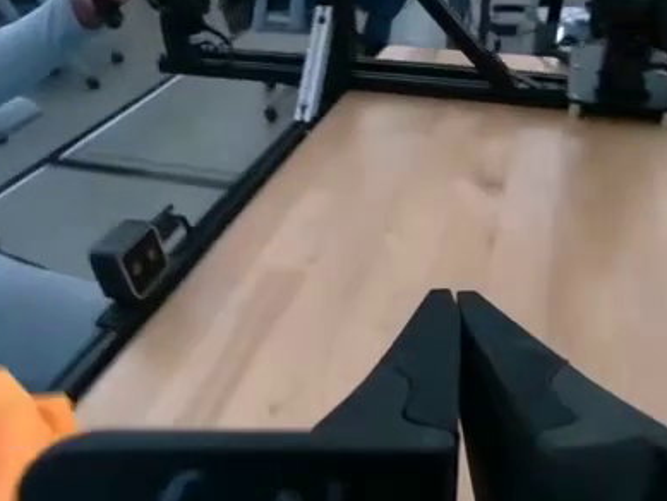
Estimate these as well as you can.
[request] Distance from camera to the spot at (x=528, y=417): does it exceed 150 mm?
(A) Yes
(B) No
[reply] (B) No
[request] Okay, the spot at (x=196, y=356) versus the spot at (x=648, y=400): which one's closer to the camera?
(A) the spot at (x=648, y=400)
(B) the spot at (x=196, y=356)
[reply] (A) the spot at (x=648, y=400)
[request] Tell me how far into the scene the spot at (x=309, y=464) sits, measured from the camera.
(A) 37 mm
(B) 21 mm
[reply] (A) 37 mm
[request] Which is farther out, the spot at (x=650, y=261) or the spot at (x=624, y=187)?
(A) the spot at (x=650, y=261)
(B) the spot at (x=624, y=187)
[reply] (B) the spot at (x=624, y=187)
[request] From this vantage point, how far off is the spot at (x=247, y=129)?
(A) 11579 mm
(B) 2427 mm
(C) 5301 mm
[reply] (B) 2427 mm
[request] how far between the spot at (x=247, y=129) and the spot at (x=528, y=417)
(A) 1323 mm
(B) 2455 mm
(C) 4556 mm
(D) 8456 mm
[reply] (B) 2455 mm
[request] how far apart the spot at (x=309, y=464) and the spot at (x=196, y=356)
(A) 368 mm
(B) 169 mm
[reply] (A) 368 mm
